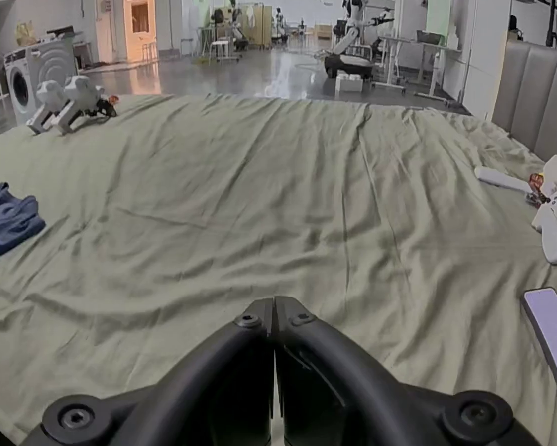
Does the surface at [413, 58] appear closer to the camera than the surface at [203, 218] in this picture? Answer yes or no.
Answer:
No
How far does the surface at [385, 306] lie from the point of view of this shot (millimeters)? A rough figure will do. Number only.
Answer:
309
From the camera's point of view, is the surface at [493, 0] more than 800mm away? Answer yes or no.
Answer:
Yes
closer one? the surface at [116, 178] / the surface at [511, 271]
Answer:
surface at [511, 271]
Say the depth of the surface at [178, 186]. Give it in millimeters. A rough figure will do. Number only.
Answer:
492
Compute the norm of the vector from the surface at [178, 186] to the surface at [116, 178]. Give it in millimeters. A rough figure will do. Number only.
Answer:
146
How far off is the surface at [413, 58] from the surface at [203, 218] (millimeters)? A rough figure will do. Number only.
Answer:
5549
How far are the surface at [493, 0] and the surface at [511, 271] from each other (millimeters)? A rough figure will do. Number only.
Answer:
3039
